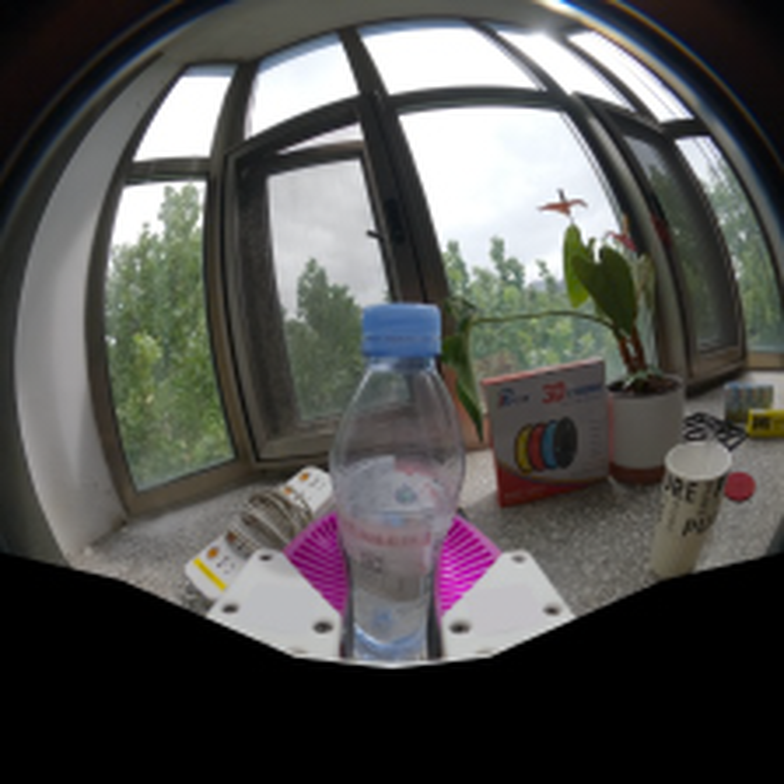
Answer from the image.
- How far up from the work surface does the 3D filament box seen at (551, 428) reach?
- 202 mm.
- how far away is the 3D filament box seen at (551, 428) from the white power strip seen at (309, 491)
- 398 mm.
